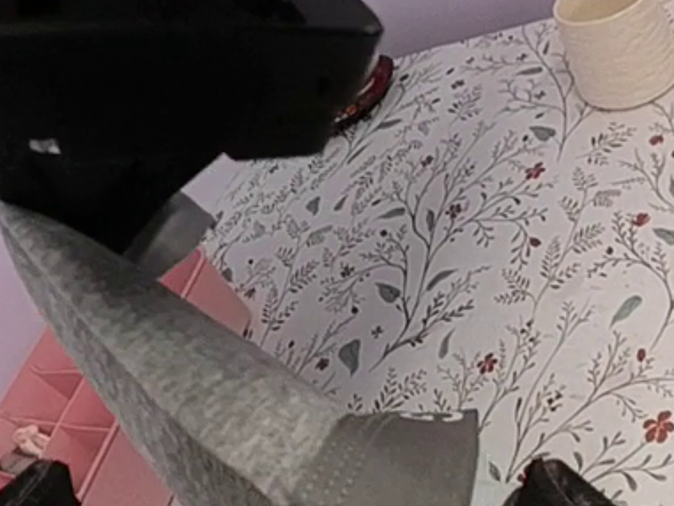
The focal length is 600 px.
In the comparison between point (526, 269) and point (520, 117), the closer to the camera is point (526, 269).
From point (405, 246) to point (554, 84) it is 0.22 metres.
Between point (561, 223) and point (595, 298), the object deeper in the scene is point (561, 223).
